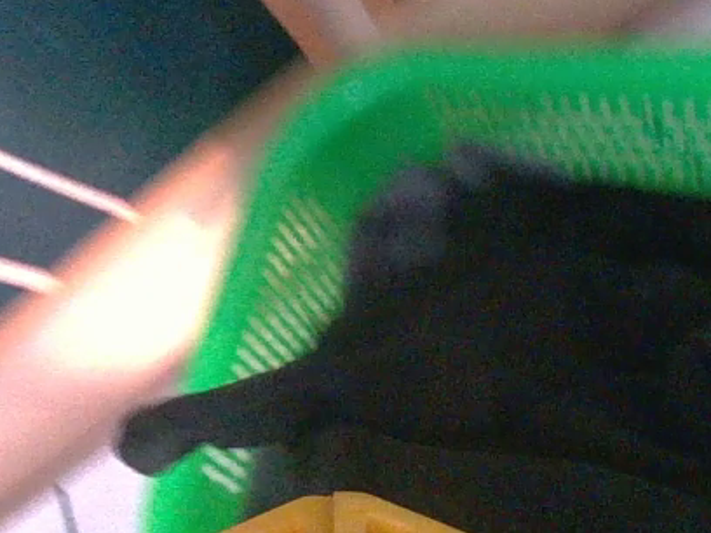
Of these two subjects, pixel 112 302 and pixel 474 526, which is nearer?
pixel 474 526

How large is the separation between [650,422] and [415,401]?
83 mm

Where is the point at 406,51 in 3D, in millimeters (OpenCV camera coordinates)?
(21, -91, 294)

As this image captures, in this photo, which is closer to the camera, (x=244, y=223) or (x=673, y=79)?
(x=673, y=79)

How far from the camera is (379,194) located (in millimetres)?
333

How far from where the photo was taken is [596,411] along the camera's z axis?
246 mm

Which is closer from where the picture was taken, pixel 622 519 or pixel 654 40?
pixel 622 519

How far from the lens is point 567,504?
0.731 feet

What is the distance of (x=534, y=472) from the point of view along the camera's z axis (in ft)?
0.758

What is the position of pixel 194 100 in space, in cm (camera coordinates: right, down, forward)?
(-6.7, -6.9, 28.4)

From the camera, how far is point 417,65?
11.42 inches

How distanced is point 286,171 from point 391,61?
0.213 feet

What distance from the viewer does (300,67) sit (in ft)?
0.981

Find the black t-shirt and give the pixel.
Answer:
(600, 326)

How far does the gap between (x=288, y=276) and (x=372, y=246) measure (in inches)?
1.75

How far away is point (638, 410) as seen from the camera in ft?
0.821

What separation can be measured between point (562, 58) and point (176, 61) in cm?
14.7

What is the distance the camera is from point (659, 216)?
0.289 m
